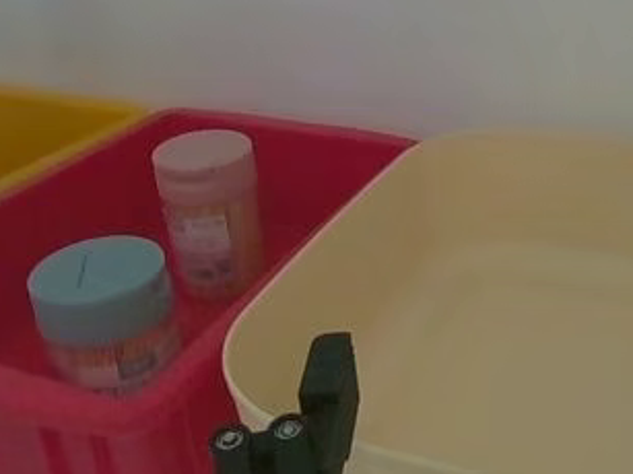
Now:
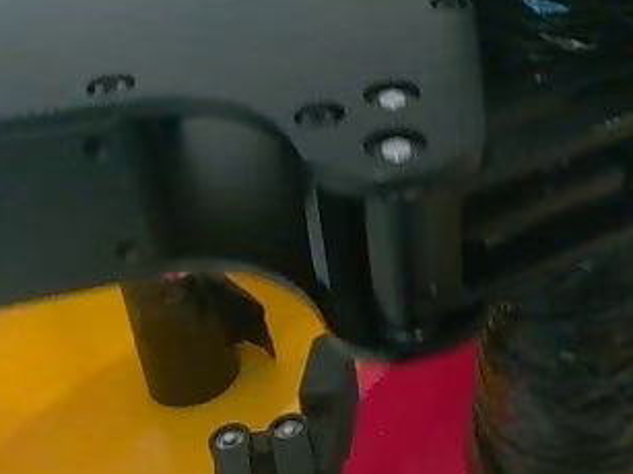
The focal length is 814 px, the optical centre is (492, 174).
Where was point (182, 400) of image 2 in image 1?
out of view
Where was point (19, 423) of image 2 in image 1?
out of view
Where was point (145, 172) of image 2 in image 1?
out of view
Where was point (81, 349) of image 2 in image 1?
out of view
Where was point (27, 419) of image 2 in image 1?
out of view
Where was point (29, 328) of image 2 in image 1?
out of view
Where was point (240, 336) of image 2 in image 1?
out of view
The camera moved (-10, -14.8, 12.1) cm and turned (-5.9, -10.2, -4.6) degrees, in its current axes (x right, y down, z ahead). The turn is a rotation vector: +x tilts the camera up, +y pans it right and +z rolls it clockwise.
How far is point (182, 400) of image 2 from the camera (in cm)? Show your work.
Same point in image 1: out of view, so can't triangulate
Depth by eye ≈ 41.4 cm
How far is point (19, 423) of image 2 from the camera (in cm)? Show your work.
Same point in image 1: out of view, so can't triangulate
Depth by eye ≈ 40.5 cm
